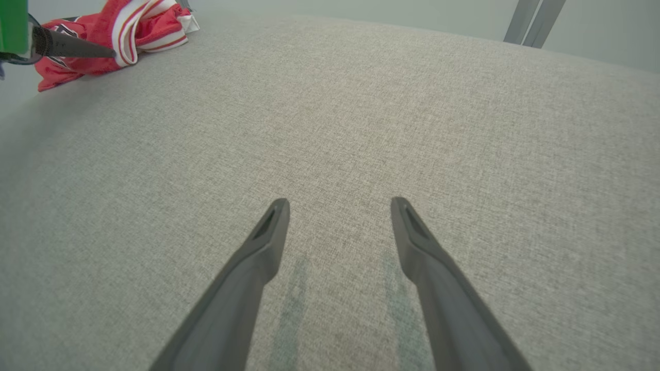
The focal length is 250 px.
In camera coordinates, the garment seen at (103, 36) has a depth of 286 mm.
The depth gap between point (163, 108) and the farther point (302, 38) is 62 mm.
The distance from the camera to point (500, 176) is 158 mm.
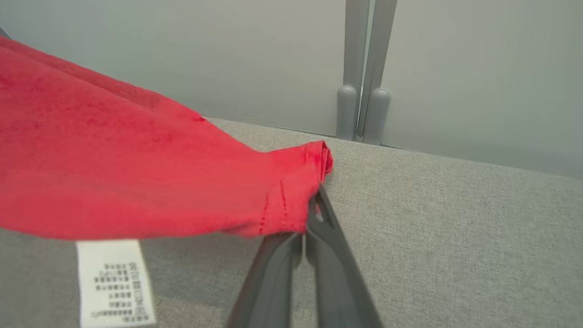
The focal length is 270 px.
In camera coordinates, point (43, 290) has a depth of 224 mm.
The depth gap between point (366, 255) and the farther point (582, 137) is 255 mm.
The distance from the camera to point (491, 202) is 252 mm.
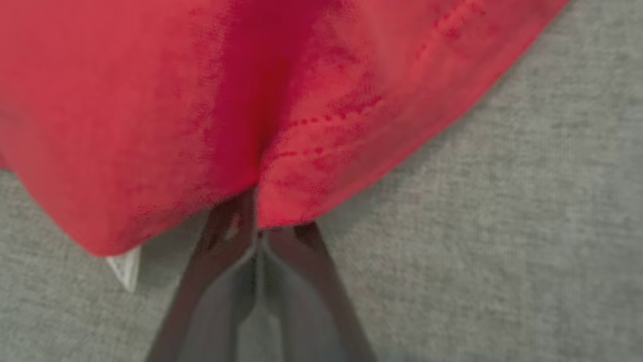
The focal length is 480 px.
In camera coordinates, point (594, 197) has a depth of 94 mm.
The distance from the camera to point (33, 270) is 103 mm.
